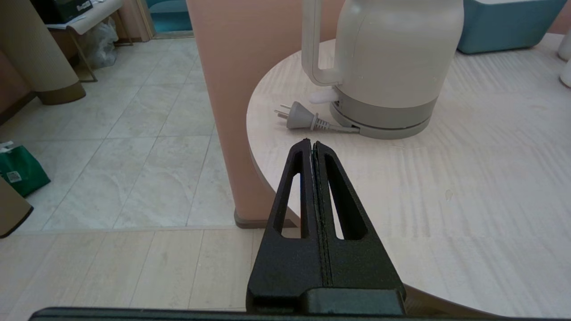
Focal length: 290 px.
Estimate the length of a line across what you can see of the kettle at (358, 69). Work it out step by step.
Actual span ≈ 16.9 cm
Edges: (304, 69), (447, 69)
Span in the image = 447 - 304 = 143 px
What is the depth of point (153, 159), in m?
1.508
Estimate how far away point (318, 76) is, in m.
0.362
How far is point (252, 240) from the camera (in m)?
1.167
